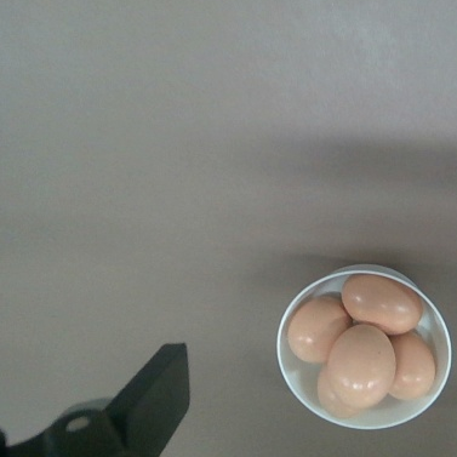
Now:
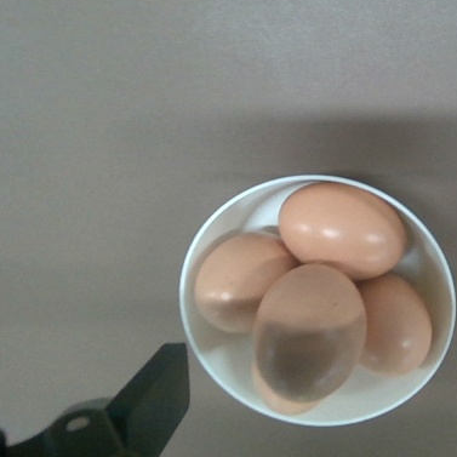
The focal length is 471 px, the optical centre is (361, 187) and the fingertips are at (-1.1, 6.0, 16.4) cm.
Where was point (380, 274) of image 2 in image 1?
[404, 332]
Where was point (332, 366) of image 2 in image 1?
[375, 390]
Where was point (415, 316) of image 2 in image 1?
[425, 362]
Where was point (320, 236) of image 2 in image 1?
[367, 306]
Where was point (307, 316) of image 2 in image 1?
[361, 360]
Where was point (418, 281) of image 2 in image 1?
[428, 338]
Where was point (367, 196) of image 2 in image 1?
[398, 284]
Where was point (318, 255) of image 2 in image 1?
[366, 318]
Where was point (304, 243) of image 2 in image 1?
[358, 309]
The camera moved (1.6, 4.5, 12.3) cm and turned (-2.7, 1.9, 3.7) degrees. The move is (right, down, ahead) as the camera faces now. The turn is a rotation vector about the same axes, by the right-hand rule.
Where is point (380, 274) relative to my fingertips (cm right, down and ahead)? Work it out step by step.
Same point in image 1: (404, 332)
Lens distortion: small
With the camera's turn undone = (404, 332) rotated by (2.7, -1.9, -3.7) degrees = (396, 305)
Disparity in y = 305 - 274 = 31 px
Pixels from centre = 305 - 187 = 118 px
Depth = (focal length × move down - pixels from centre × move ahead) / disparity = (471 × 4.5 - 118 × 12.3) / 31 = (2119.5 - 1451.4) / 31 = 668.1 / 31 = 21.6 cm
Right of the camera = (x - centre x) × depth / focal length = (380 - 361) × 21.6 / 471 = 0.9 cm
Down from the camera = (y - centre y) × depth / focal length = (274 - 187) × 21.6 / 471 = 4.0 cm
From the fingertips = (right, down, depth) - fingertips = (0.9, 4.0, 21.6) - (-1.1, 6.0, 16.4) = (2.0, -2.0, 5.2) cm
Would the fingertips close on that exact spot? no
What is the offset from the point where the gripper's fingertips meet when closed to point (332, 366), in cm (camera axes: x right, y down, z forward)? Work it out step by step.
Same point in image 1: (375, 390)
Lens distortion: small
With the camera's turn undone = (375, 390) rotated by (2.7, -1.9, -3.7) degrees = (371, 363)
Disparity in x = 371 - 332 = 39 px
Pixels from centre = 371 - 361 = 10 px
Depth = (focal length × move right - pixels from centre × move ahead) / disparity = (471 × 1.6 - 10 × 12.3) / 39 = (753.6 - 123) / 39 = 630.6 / 39 = 16.2 cm
Right of the camera = (x - centre x) × depth / focal length = (332 - 361) × 16.2 / 471 = -1.0 cm
Down from the camera = (y - centre y) × depth / focal length = (366 - 187) × 16.2 / 471 = 6.2 cm
From the fingertips = (right, down, depth) - fingertips = (-1.0, 6.2, 16.2) - (-1.1, 6.0, 16.4) = (0.1, 0.2, -0.2) cm
Would the fingertips close on that exact spot? yes
